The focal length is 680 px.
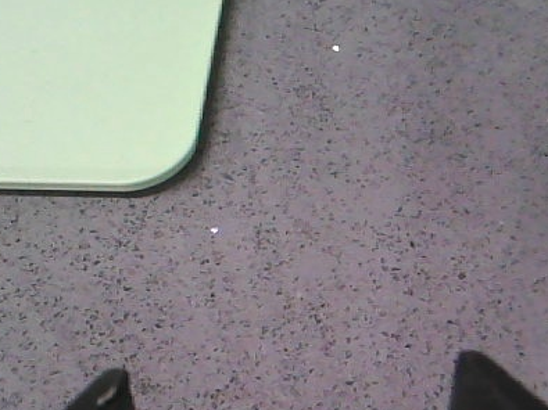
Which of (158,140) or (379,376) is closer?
(379,376)

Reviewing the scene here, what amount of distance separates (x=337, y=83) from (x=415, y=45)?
55mm

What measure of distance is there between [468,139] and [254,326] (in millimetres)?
151

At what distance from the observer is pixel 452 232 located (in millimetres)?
318

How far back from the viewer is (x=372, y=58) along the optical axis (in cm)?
39.4

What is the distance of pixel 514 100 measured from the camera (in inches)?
14.46

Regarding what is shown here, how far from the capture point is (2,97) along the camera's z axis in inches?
15.33

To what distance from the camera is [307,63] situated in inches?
15.61

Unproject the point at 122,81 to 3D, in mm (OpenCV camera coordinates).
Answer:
(-86, -70, 392)

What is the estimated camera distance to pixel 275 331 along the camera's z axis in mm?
293

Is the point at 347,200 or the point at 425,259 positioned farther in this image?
the point at 347,200

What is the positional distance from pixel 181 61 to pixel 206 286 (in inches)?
5.95

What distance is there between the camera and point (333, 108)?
372 mm

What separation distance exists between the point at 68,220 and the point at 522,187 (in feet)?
0.728

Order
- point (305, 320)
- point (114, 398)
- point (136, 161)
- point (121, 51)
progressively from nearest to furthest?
point (114, 398) → point (305, 320) → point (136, 161) → point (121, 51)

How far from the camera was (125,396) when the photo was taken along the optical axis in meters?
0.103

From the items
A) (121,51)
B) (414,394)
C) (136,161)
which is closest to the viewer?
(414,394)

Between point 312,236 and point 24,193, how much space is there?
0.149 m

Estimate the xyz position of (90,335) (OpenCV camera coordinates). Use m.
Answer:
(-0.080, 0.057, 0.298)

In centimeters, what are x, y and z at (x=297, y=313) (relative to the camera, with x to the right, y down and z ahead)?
(1.0, 4.8, 29.7)

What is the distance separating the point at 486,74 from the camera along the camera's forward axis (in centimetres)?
38.0

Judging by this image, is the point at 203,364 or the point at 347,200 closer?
the point at 203,364

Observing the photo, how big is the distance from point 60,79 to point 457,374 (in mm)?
340
